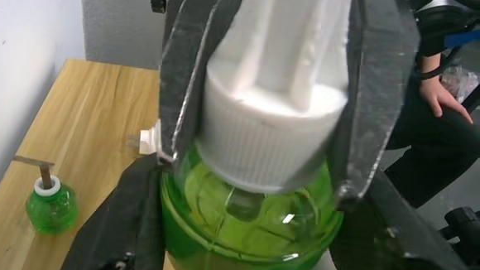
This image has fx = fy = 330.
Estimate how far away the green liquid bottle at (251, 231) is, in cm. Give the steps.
Actual span ≈ 3.6 cm
Edges: (163, 222), (332, 240)
Span in pixels = √((332 − 163)² + (240 − 222)²) = 170 px
Depth = focal length × actual span ÷ span in pixels = 330 × 3.6 ÷ 170 = 7.0 cm
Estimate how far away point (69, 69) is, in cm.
52.3
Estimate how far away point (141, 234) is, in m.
0.061
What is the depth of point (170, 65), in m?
0.062
